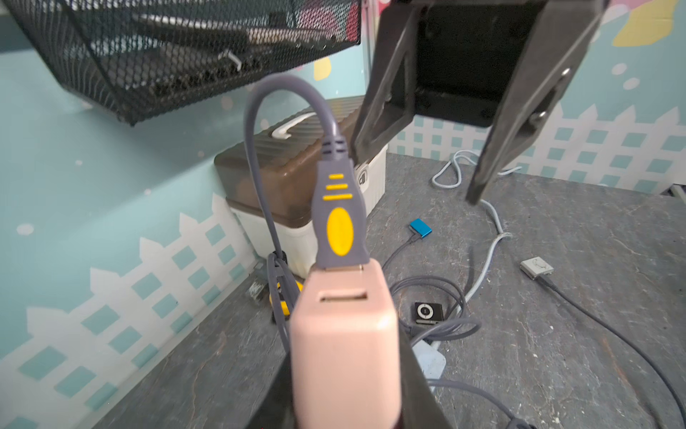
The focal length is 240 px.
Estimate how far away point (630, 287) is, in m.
0.368
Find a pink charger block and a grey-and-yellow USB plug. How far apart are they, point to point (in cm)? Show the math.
Pink charger block: at (345, 353), depth ≈ 5.3 cm
Grey-and-yellow USB plug: at (338, 218), depth ≈ 7.7 cm
Offset in the image plane ≈ 2.7 cm
Depth offset = 7.7 − 5.3 = 2.4 cm
Straight-line distance = √(offset in the image plane² + depth offset²) = √(2.7² + 2.4²) = 3.6 cm
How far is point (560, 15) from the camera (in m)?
0.100
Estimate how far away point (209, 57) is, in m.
0.225
